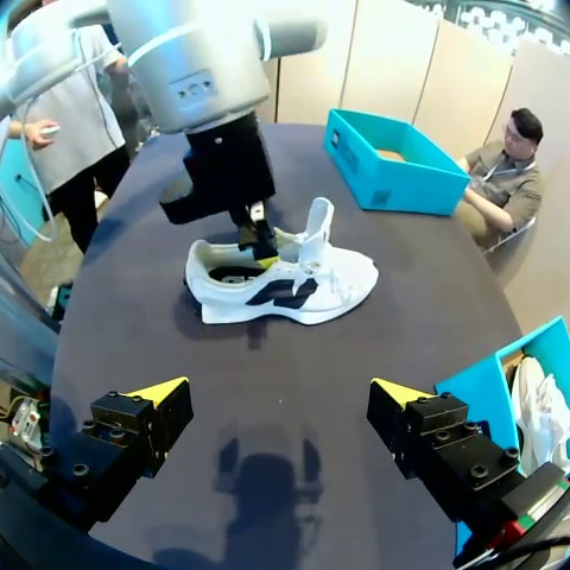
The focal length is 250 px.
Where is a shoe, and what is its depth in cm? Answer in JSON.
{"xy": [315, 282], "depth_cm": 34.5}
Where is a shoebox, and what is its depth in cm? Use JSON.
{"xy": [394, 169], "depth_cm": 44.4}
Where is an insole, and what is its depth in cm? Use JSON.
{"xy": [222, 273], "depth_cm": 36.6}
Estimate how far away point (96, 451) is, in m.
0.047
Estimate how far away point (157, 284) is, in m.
0.402
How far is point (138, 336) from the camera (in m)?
0.348
